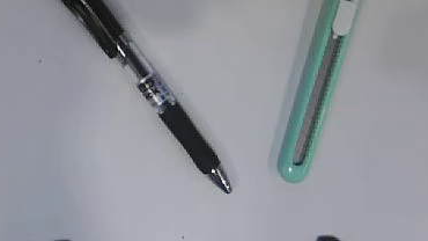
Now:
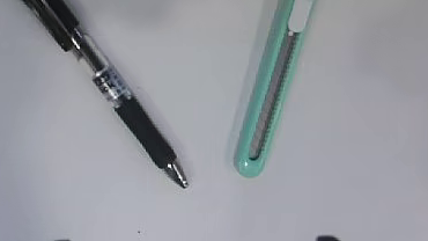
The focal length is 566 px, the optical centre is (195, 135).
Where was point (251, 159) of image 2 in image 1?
[295, 164]
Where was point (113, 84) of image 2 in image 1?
[158, 90]
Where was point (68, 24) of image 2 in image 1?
[113, 32]
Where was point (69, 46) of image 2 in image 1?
[115, 54]
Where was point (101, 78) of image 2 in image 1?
[145, 84]
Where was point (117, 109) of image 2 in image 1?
[161, 115]
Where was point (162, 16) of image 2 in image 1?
[205, 22]
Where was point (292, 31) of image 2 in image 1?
[336, 34]
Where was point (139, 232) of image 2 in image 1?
[183, 237]
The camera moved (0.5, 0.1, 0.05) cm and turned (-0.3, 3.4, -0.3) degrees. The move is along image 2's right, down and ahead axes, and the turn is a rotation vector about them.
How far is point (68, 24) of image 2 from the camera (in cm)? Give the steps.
Match in image 1: (113, 32)
Lens distortion: small
Without the rotation = (113, 32) rotated by (0.3, -3.4, 0.3) degrees = (79, 27)
Disparity in x = 79 − 68 = 11 px
Pixels from centre = 79 − 195 = -116 px
Depth = (focal length × move right − pixels from centre × move ahead) / disparity = (566 × 0.5 − (-116) × 0.05) / 11 = (283 − (-5.8)) / 11 = 288.8 / 11 = 26.3 cm
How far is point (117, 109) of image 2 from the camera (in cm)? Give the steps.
Match in image 1: (161, 115)
Lens distortion: small
Without the rotation = (161, 115) rotated by (0.3, -3.4, 0.3) degrees = (127, 112)
Disparity in x = 127 − 117 = 10 px
Pixels from centre = 127 − 195 = -68 px
Depth = (focal length × move right − pixels from centre × move ahead) / disparity = (566 × 0.5 − (-68) × 0.05) / 10 = (283 − (-3.4)) / 10 = 286.4 / 10 = 28.6 cm
